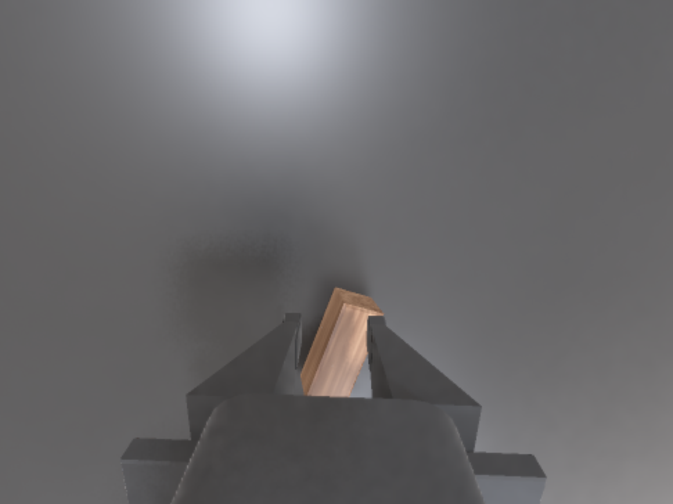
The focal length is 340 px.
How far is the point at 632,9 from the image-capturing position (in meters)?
0.180

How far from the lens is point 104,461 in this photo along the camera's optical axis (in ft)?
0.612

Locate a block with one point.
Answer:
(338, 345)

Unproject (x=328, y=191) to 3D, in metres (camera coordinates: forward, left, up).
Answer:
(0.171, 0.004, 0.031)

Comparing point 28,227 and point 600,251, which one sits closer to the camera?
point 28,227

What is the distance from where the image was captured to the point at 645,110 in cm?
20.1

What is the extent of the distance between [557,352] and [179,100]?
273 millimetres

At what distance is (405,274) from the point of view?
0.195 metres

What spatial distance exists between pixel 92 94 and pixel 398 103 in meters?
0.137

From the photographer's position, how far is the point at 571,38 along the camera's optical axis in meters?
0.177

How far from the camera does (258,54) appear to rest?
14.5cm

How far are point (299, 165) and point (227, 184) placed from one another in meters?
0.036

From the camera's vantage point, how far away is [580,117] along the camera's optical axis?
19.2 centimetres

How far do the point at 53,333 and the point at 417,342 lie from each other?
0.619ft

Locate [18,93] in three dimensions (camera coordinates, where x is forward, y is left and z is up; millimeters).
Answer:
(130, 129, 64)

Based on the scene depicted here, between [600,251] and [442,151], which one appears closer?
[442,151]

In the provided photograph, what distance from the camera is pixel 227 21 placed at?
13.9 centimetres
